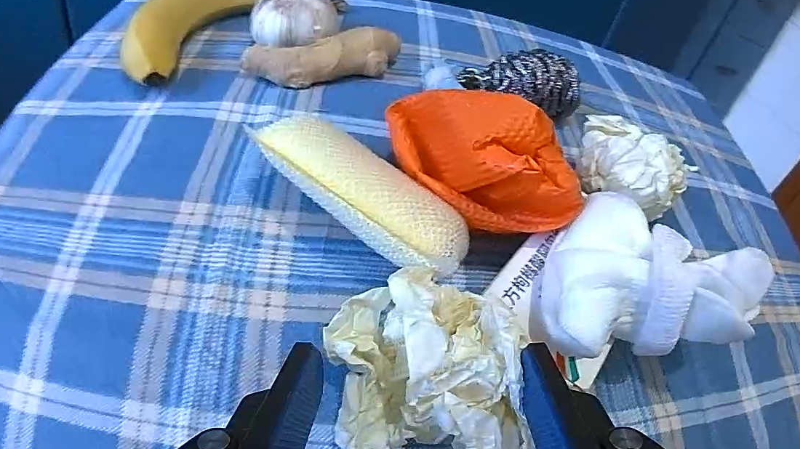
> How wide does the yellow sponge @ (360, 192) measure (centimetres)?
2.7
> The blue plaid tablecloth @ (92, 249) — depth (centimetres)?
14.2
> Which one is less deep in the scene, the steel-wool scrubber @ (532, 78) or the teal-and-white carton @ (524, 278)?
teal-and-white carton
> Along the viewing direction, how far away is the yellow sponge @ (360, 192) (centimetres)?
14.6
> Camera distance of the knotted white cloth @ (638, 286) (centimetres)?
13.1
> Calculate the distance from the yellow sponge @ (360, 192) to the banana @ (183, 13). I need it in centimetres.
19.1
